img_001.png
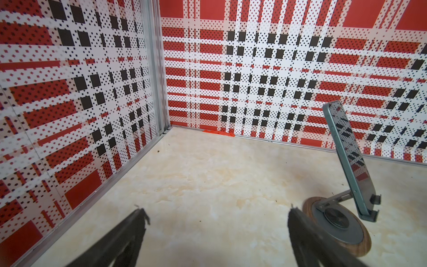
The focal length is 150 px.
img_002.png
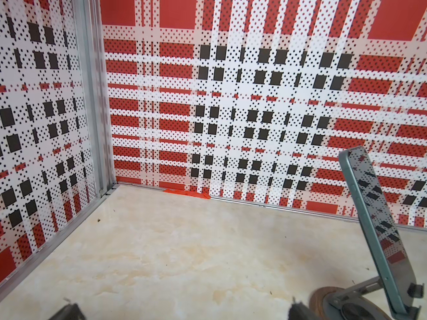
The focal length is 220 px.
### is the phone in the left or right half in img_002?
right

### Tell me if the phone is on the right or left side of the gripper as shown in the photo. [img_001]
right

